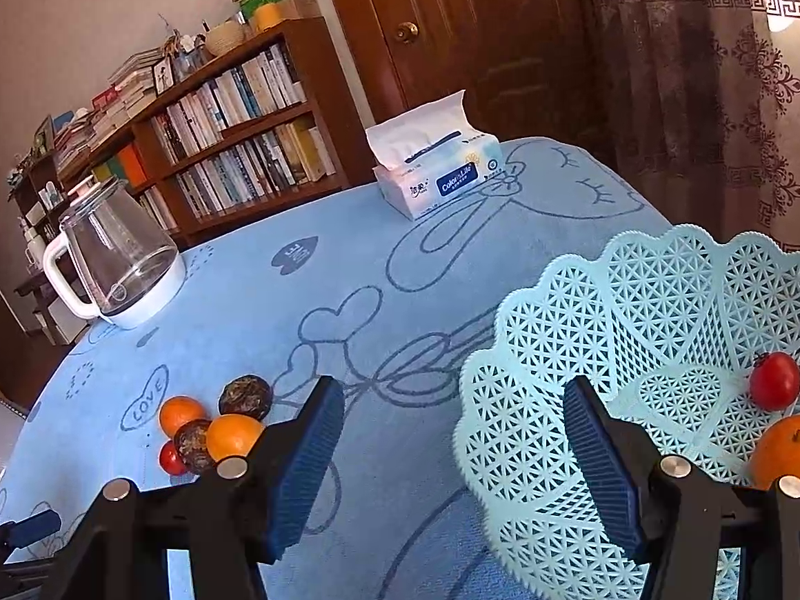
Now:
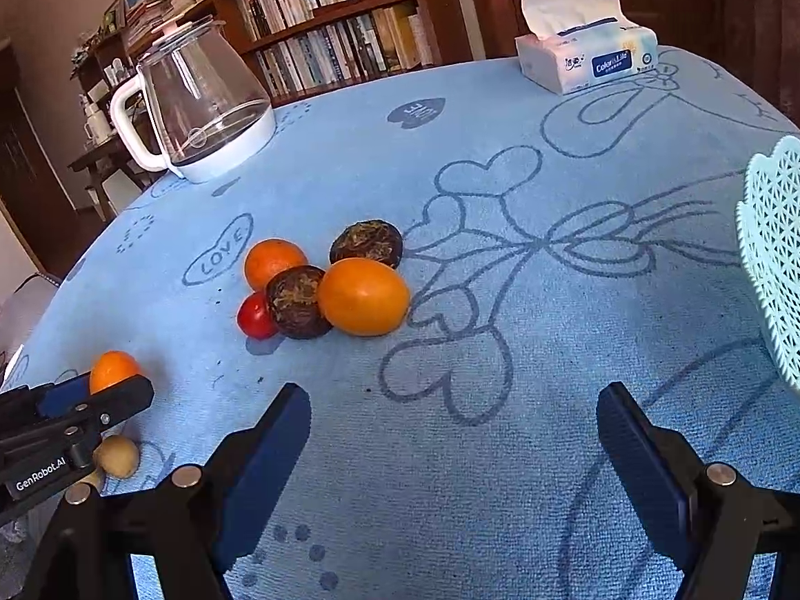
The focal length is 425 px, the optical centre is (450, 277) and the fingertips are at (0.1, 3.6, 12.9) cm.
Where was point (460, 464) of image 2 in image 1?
[304, 565]
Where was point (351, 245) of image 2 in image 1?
[230, 400]
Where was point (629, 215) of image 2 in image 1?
[445, 344]
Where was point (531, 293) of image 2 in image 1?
[358, 430]
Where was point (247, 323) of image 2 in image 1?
[167, 465]
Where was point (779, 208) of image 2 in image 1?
[555, 327]
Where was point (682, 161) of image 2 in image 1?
[505, 278]
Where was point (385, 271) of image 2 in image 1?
[251, 422]
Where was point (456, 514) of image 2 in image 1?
[300, 599]
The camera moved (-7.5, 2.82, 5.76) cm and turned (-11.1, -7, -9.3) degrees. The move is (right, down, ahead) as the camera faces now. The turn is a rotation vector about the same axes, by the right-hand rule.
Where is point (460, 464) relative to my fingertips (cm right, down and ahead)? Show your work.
Match in image 1: (304, 565)
Lens distortion: too large to triangulate
Estimated depth ≈ 15.0 cm
Right of the camera ≈ 0.4 cm
Down from the camera ≈ 7.1 cm
Offset = (right, down, depth) - fingertips = (0.4, 7.1, 15.0) - (0.1, 3.6, 12.9) = (0.3, 3.5, 2.1) cm
Between the fingers? no
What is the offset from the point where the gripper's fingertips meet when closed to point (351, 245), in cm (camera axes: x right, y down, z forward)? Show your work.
Match in image 1: (230, 400)
Lens distortion: too large to triangulate
Estimated depth ≈ 23.6 cm
Right of the camera = (x - centre x) * depth / focal length = (351 - 450) * 23.6 / 425 = -5.5 cm
Down from the camera = (y - centre y) * depth / focal length = (245 - 277) * 23.6 / 425 = -1.8 cm
Offset = (right, down, depth) - fingertips = (-5.5, -1.8, 23.6) - (0.1, 3.6, 12.9) = (-5.6, -5.4, 10.7) cm
Between the fingers? no
